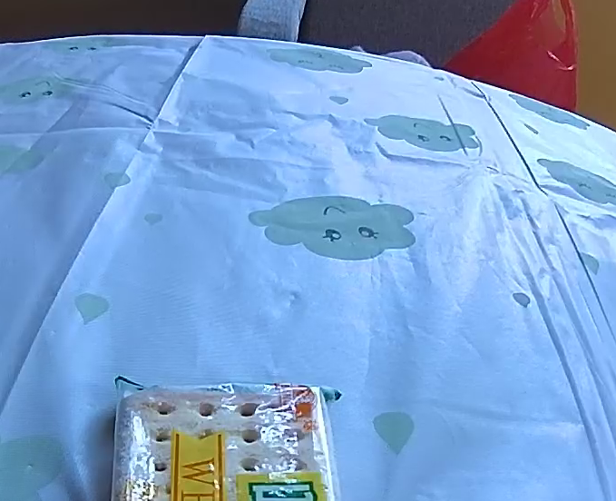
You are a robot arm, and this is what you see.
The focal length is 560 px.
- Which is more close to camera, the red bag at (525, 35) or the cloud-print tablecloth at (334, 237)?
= cloud-print tablecloth
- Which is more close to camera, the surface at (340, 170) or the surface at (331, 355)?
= surface at (331, 355)
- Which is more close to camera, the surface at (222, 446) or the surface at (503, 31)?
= surface at (222, 446)
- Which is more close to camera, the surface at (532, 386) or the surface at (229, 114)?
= surface at (532, 386)
